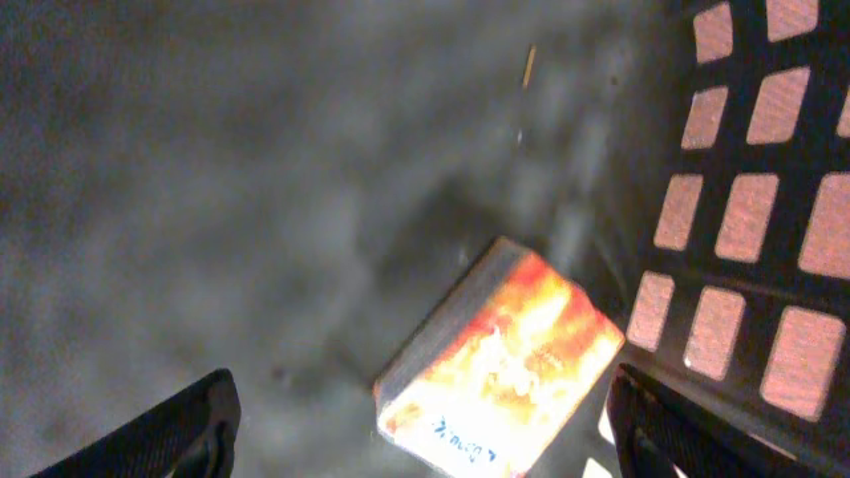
Query: Hey, is the orange box at (x=511, y=359) within 78 millimeters of your fingertips right now?
Result: yep
